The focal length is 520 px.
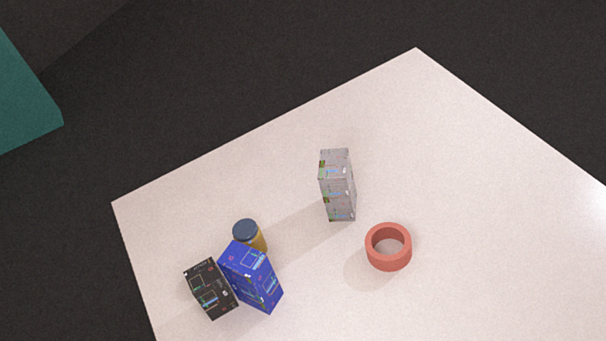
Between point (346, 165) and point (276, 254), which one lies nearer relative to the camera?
point (346, 165)

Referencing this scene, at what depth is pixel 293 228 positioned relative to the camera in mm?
1317

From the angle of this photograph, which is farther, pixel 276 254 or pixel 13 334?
pixel 13 334

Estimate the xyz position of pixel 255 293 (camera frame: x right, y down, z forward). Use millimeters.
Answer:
(-101, 261, 1104)

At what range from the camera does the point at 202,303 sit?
1.129m

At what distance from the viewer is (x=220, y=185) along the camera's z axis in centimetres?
146.9

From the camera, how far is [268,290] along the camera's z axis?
44.52 inches

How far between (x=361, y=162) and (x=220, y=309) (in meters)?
0.540

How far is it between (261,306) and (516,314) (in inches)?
21.01

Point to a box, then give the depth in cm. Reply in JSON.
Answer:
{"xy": [210, 289], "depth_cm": 111.3}

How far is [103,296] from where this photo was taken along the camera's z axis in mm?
2352

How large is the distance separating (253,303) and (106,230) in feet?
5.566

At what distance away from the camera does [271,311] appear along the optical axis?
3.838 ft

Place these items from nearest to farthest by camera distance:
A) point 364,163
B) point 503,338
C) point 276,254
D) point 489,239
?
1. point 503,338
2. point 489,239
3. point 276,254
4. point 364,163

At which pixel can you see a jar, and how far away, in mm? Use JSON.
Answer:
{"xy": [249, 234], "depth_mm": 1207}

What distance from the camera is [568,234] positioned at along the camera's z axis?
45.60 inches

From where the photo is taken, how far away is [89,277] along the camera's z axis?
7.997 ft

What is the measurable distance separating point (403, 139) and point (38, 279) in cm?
196.9

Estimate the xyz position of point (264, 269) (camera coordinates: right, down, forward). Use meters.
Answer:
(-0.080, 0.208, 1.092)
